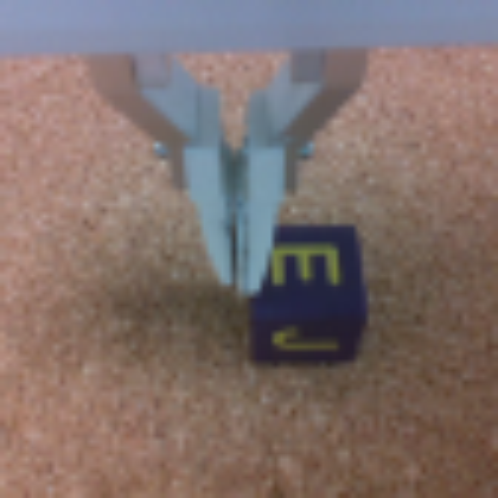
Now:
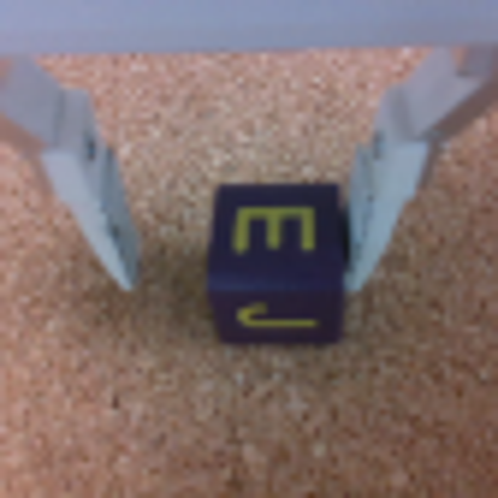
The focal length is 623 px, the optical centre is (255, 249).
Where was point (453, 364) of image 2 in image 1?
[441, 370]
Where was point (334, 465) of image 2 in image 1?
[359, 466]
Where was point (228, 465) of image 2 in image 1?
[269, 477]
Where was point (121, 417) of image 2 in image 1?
[167, 446]
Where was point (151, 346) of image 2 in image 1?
[182, 379]
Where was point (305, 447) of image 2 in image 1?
[332, 454]
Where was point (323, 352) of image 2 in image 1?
[333, 370]
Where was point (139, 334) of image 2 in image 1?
[169, 369]
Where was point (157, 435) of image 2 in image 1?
[202, 458]
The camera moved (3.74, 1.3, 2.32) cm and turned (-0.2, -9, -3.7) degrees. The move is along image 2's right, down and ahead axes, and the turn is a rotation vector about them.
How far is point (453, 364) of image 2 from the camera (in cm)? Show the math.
Match in image 1: (441, 370)
Lens distortion: small
Corrected for the turn = (441, 370) rotated by (0.2, 9, 3.7) degrees = (545, 391)
Parallax in x = 545 - 453 = 92 px
Pixels from centre = 545 - 255 = 290 px
Depth = (focal length · move right - pixels from centre · move ahead) / parallax = (623 · 3.74 - 290 · 2.32) / 92 = (2330.02 - 672.8) / 92 = 1657.22 / 92 = 18.0 cm
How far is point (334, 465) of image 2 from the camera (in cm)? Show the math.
Match in image 1: (359, 466)
Lens distortion: small
Corrected for the turn = (359, 466) rotated by (0.2, 9, 3.7) degrees = (448, 481)
Parallax in x = 448 - 334 = 114 px
Pixels from centre = 448 - 255 = 193 px
Depth = (focal length · move right - pixels from centre · move ahead) / parallax = (623 · 3.74 - 193 · 2.32) / 114 = (2330.02 - 447.76) / 114 = 1882.26 / 114 = 16.5 cm
